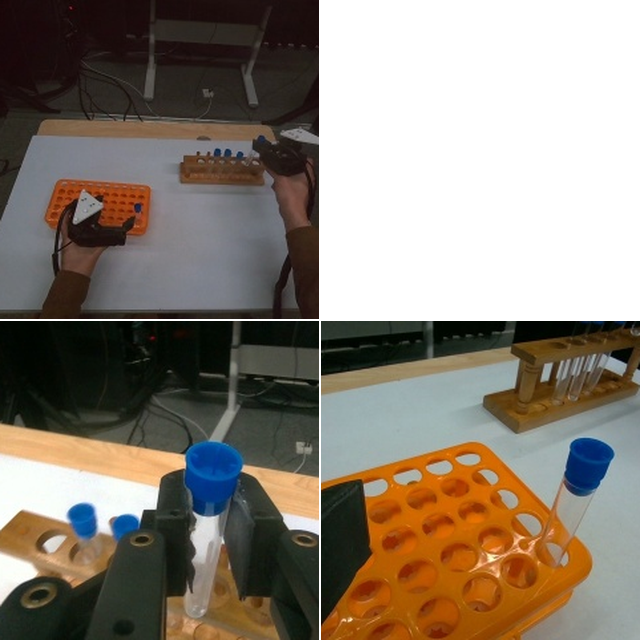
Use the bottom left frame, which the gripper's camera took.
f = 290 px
point <128, 518> depth estimate ... 0.175 m.
measured depth of the wooden rack at <38, 543> ... 0.216 m.
depth at point <157, 471> ... 0.427 m.
the wooden rack at <38, 543> distance from point <146, 349> ... 1.892 m.
foreground pick, point <262, 477> vs point <238, 565> ... Point <238, 565>.
